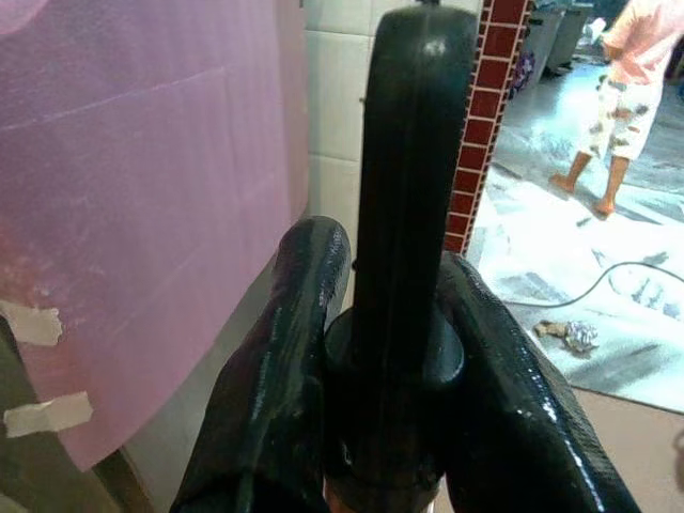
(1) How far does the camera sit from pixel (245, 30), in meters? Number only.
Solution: 0.491
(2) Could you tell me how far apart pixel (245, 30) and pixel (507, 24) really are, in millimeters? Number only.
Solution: 422
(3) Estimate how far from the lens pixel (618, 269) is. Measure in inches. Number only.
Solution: 57.2
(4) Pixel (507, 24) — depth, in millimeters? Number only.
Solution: 675
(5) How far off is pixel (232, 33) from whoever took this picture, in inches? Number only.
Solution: 18.3
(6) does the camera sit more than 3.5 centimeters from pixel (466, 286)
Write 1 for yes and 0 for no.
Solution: 1
